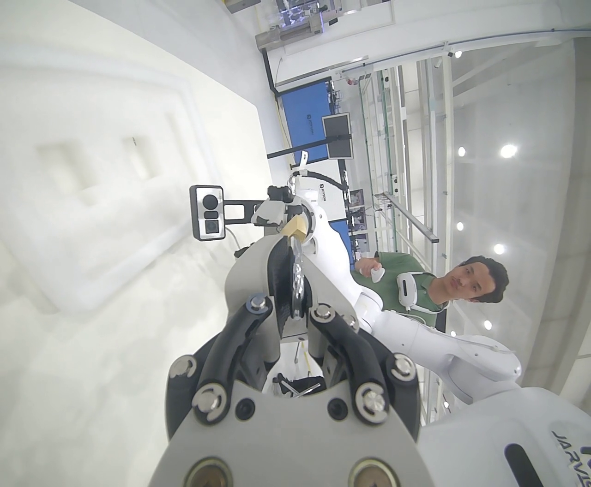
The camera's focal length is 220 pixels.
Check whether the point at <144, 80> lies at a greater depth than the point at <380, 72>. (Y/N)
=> N.
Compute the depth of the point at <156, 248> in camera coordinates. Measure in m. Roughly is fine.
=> 0.29
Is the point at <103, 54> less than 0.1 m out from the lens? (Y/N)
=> N.
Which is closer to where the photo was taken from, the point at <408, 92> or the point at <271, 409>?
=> point at <271, 409>
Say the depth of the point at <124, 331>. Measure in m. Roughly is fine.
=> 0.25
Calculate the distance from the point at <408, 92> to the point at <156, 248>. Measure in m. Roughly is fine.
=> 5.59
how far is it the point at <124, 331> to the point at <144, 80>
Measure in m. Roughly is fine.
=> 0.34
